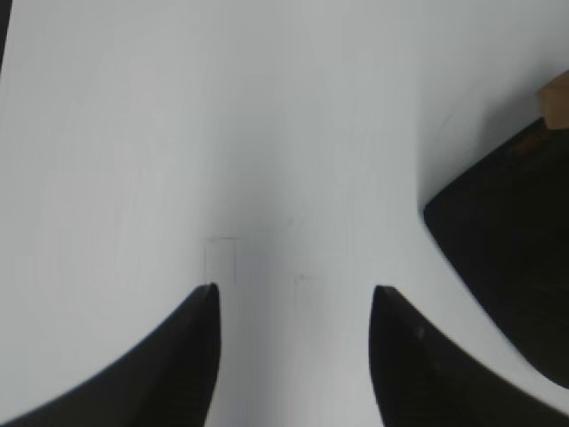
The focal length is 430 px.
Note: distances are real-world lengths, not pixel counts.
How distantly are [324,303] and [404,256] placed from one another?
0.07 m

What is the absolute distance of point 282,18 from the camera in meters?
0.40

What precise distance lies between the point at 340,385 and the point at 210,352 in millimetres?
258

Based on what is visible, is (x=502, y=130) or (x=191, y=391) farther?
(x=502, y=130)

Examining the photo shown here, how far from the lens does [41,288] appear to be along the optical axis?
0.38 m

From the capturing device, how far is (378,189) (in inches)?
14.12

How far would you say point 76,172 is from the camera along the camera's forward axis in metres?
0.39

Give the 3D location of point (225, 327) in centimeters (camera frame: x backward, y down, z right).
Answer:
(-35.5, 10.3, -5.0)

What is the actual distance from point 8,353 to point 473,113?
0.44 meters

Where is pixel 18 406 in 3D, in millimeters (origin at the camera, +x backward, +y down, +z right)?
(-360, 169, -221)

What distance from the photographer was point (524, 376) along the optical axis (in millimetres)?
320

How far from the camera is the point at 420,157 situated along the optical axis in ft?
1.18

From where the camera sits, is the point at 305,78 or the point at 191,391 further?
the point at 305,78

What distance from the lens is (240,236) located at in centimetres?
36.6

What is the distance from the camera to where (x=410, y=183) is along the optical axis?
35.6 cm

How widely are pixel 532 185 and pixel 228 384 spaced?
0.28 meters
